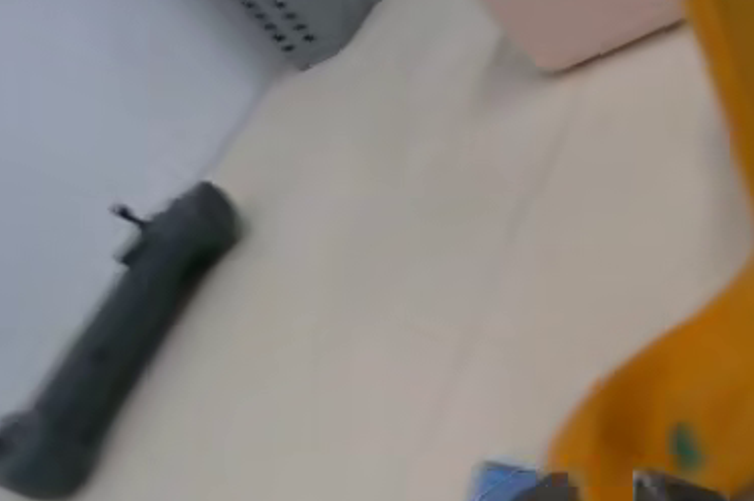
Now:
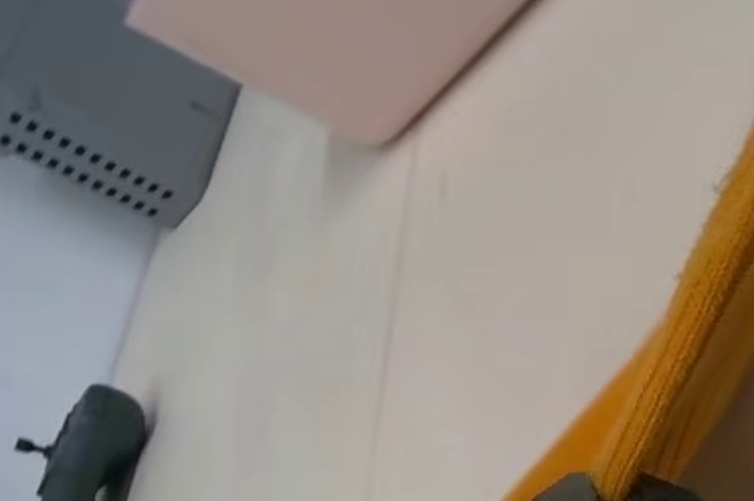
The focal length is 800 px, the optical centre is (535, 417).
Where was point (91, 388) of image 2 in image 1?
[201, 184]
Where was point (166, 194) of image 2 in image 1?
[308, 37]
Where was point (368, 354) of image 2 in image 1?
[494, 236]
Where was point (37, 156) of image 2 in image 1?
out of view
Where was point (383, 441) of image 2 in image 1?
[493, 305]
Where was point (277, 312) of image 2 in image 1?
[404, 177]
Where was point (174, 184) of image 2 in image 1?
[319, 31]
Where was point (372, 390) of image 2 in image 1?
[491, 265]
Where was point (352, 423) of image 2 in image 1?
[466, 285]
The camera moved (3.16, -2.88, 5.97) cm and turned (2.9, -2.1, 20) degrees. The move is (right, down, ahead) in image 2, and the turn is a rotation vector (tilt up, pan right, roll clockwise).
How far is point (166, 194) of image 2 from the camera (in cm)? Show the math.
Same point in image 1: (308, 37)
Lens distortion: small
With the camera's turn undone = (308, 37) rotated by (-2.9, 2.1, -20) degrees = (238, 180)
Disparity in x = 238 - 166 = 72 px
Pixels from centre = 238 - 535 = -297 px
Depth = (focal length × move right - pixels from centre × move ahead) / disparity = (800 × 3.16 - (-297) × 5.97) / 72 = (2528 - (-1773.09)) / 72 = 4301.09 / 72 = 59.7 cm
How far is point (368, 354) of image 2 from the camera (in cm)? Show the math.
Same point in image 1: (494, 236)
Lens distortion: small
With the camera's turn undone = (494, 236) rotated by (-2.9, 2.1, -20) degrees = (471, 297)
Disparity in x = 471 - 368 = 103 px
Pixels from centre = 471 - 535 = -64 px
Depth = (focal length × move right - pixels from centre × move ahead) / disparity = (800 × 3.16 - (-64) × 5.97) / 103 = (2528 - (-382.08)) / 103 = 2910.08 / 103 = 28.3 cm
